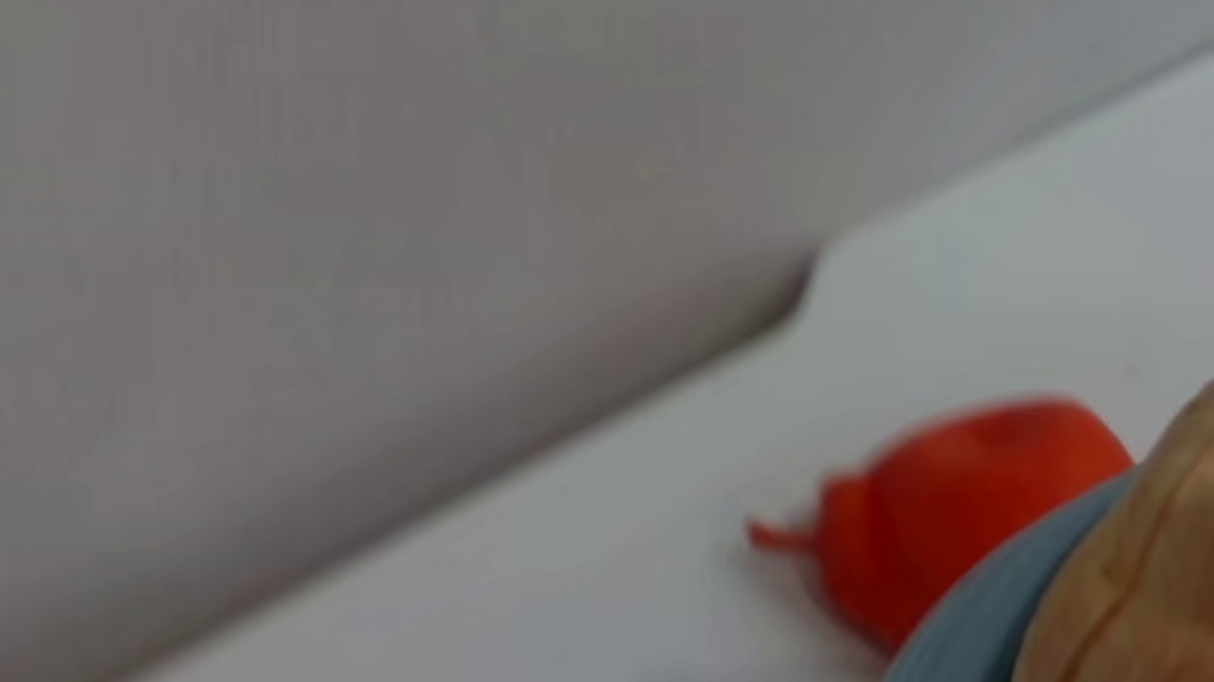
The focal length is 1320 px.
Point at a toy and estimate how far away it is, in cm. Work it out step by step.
Location: (953, 513)
Edges: (816, 591), (1060, 398)
Size in pixels = sqrt((1060 - 816)^2 + (591 - 398)^2) = 311 px
Real size: about 8.2 cm
Depth = focal length * real size / size in pixels = 1320 * 8.2 / 311 = 34.8 cm
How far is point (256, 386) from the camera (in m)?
0.343
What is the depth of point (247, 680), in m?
0.344
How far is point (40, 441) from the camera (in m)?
0.311
